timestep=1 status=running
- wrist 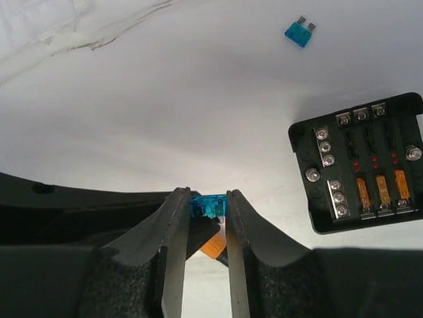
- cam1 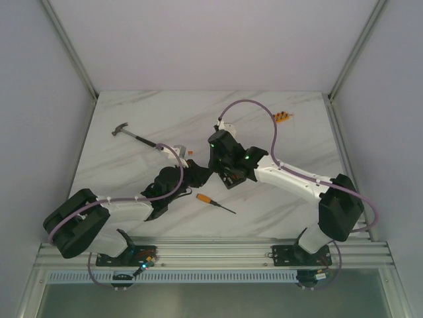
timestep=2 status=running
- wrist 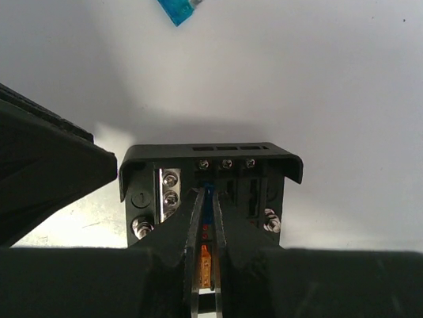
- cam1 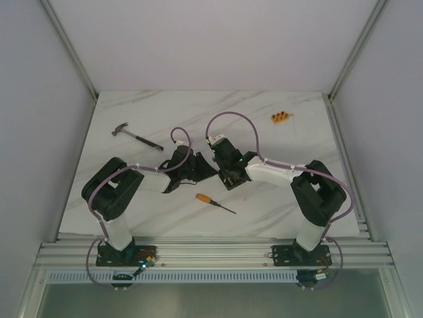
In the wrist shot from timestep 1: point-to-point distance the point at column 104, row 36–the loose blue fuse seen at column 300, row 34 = 7.2 inches
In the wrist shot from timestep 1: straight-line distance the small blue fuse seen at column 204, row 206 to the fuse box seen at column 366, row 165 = 5.4 inches
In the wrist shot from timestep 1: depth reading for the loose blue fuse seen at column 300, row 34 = 9.5 inches
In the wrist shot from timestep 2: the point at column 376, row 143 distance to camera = 7.7 inches
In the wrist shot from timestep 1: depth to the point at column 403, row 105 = 8.3 inches
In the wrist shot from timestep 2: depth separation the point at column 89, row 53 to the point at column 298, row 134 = 1.2 inches
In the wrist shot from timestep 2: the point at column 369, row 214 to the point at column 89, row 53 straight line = 7.7 inches
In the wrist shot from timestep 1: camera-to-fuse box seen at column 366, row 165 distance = 8.7 inches
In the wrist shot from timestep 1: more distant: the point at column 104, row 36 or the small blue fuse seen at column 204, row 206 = the point at column 104, row 36
